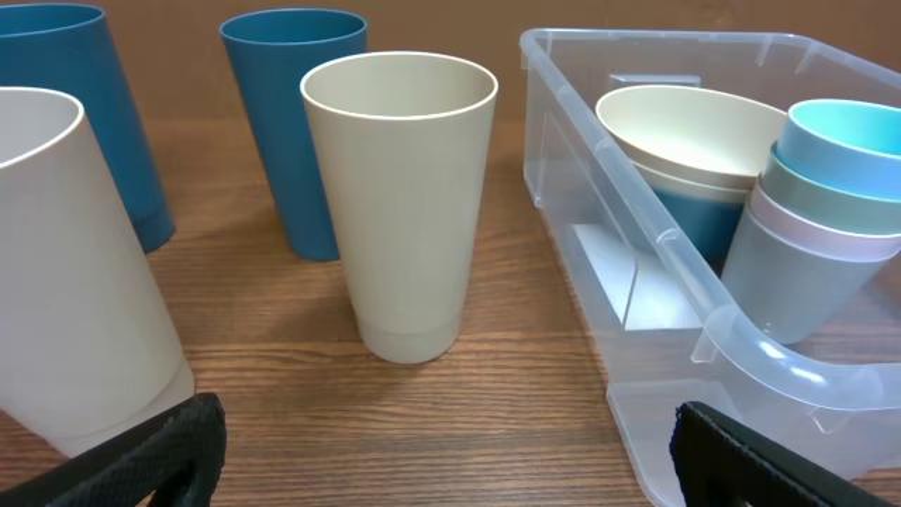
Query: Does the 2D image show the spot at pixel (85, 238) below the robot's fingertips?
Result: No.
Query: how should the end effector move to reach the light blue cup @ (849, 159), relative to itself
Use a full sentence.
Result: Using the gripper's own axes, the move from the fingertips to the light blue cup @ (849, 159) is 19 centimeters right, 2 centimeters up and 14 centimeters forward.
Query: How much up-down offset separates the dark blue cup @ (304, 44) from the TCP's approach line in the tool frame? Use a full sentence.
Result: In the gripper's frame, the dark blue cup @ (304, 44) sits relative to its pointing line, up or down, at 7 centimeters up.
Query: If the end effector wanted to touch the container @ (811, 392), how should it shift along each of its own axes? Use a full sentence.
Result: The fingertips will meet the container @ (811, 392) after a gripper-frame move of 10 centimeters right, 2 centimeters down and 3 centimeters forward.
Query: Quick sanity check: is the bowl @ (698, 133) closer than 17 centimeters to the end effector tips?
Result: no
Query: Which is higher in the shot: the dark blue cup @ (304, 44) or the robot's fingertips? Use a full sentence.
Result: The dark blue cup @ (304, 44) is higher in the shot.
